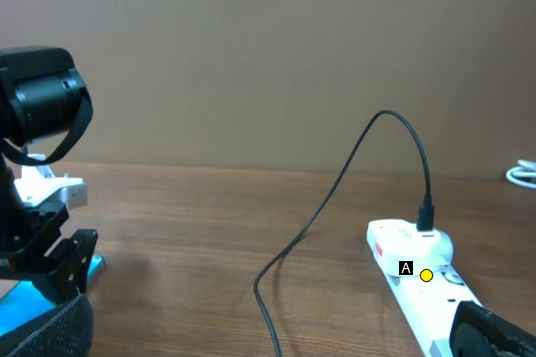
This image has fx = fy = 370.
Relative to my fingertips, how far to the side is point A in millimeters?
right 143
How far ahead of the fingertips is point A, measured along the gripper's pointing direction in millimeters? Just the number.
211
